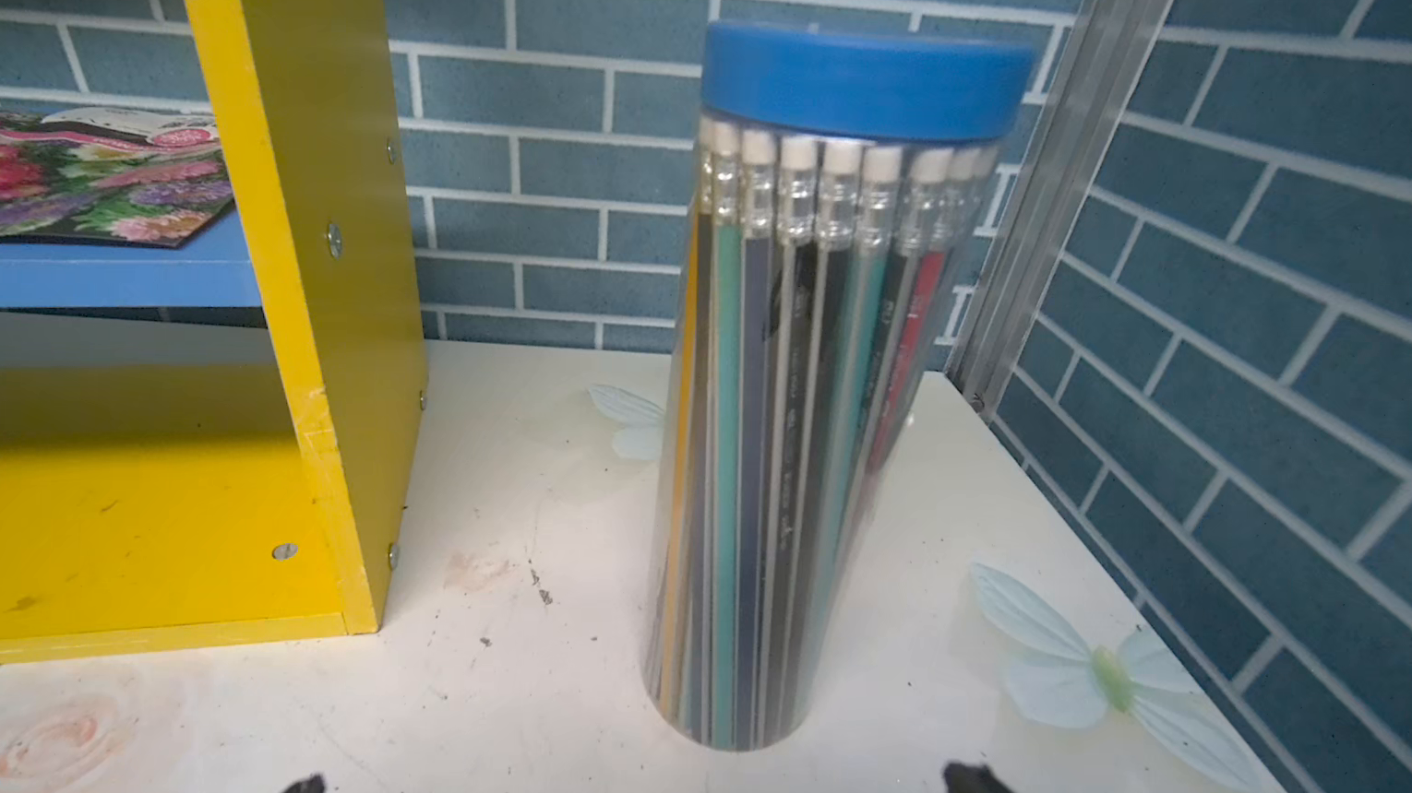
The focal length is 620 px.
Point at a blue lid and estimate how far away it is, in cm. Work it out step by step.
Position in the image: (861, 87)
Opposite edges: (703, 73), (1022, 96)
Size in pixels = √((1022 - 703)² + (96 - 73)²) = 320 px
Actual size ≈ 6.1 cm
Depth = focal length × actual size / size in pixels = 620 × 6.1 / 320 = 11.8 cm
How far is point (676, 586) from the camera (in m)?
0.197
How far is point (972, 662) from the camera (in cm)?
26.4
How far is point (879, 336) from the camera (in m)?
0.138
